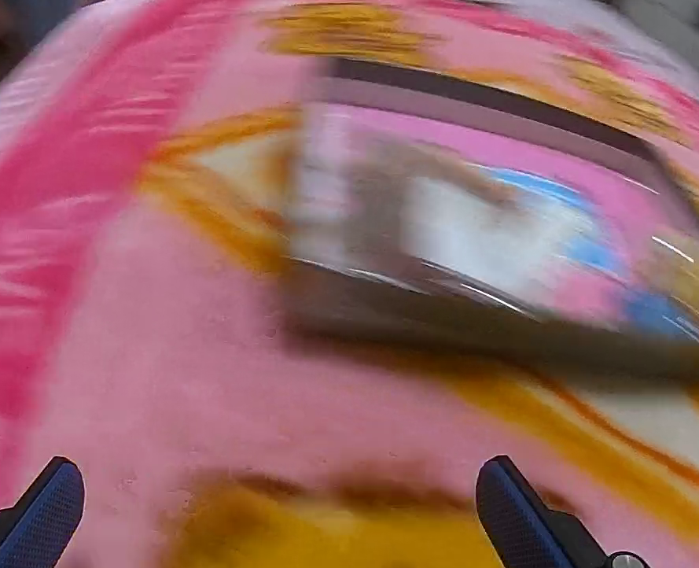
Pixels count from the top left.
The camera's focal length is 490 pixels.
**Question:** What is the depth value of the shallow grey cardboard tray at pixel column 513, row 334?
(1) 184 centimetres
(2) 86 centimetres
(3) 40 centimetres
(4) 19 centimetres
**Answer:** (4) 19 centimetres

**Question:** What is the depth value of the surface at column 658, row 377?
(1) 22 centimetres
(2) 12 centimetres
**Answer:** (1) 22 centimetres

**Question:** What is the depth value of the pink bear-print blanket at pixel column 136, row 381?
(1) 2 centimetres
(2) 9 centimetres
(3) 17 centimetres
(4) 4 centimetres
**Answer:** (3) 17 centimetres

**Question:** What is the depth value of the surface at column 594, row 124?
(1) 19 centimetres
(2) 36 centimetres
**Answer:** (2) 36 centimetres

